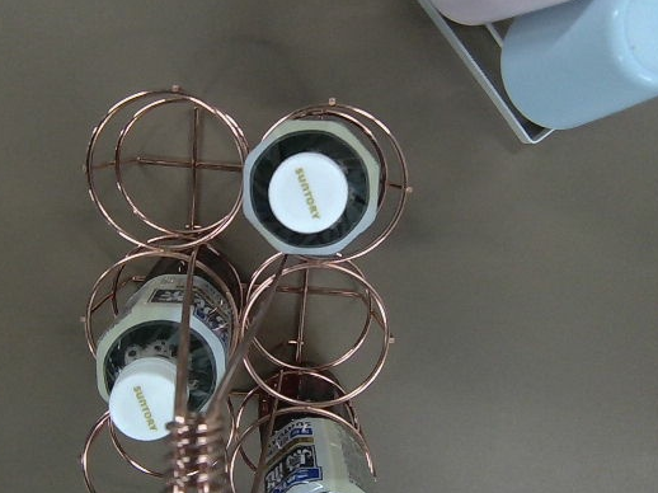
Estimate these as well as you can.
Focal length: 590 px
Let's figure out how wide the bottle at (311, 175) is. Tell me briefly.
Maybe 2.6 inches.
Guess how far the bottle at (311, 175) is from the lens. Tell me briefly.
Close to 10.9 inches.
